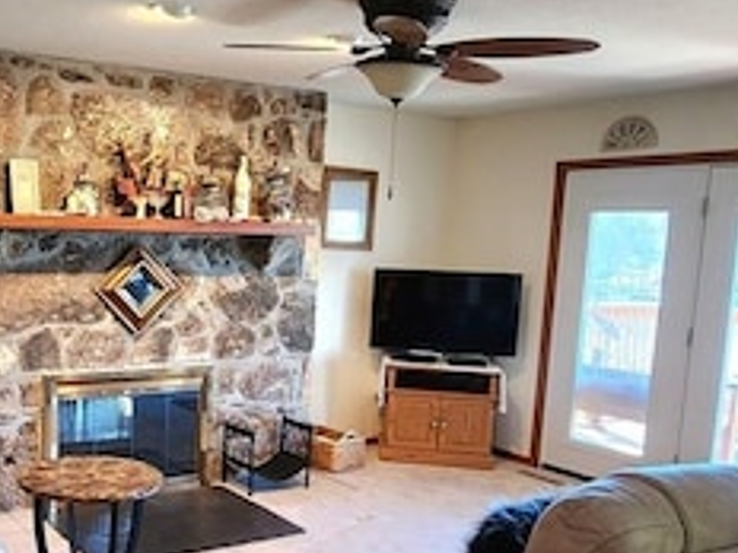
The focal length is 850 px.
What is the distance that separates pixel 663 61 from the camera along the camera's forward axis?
4.42 metres

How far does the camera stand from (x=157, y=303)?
4.59 m

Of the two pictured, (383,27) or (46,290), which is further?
(46,290)

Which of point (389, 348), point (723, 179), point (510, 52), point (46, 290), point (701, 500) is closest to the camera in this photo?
point (701, 500)

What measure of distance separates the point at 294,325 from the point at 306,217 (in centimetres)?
66

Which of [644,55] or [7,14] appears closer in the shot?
[7,14]

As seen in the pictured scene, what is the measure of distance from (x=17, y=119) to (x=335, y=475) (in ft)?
9.14

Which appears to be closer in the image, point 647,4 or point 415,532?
point 647,4

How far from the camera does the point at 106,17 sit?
3323mm

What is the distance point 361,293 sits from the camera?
5971 mm

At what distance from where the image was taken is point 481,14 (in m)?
3.45

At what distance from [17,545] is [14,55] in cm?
236

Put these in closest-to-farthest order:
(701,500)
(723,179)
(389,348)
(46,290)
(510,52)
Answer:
(701,500), (510,52), (46,290), (723,179), (389,348)

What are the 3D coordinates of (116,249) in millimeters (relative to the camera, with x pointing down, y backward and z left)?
(-149, -4442, 1367)

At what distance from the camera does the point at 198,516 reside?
4257 millimetres

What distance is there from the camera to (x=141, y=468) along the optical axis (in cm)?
324

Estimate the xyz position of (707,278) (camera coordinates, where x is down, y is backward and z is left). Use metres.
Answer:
(0.03, -5.13, -1.74)

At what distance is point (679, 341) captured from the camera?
17.2 ft

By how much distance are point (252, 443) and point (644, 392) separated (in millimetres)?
2291

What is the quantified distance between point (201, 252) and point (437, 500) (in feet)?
6.37

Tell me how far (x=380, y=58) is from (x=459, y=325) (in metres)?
3.11

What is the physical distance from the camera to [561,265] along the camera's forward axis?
5.79m

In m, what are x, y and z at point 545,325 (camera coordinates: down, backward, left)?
(0.33, -5.85, -1.06)
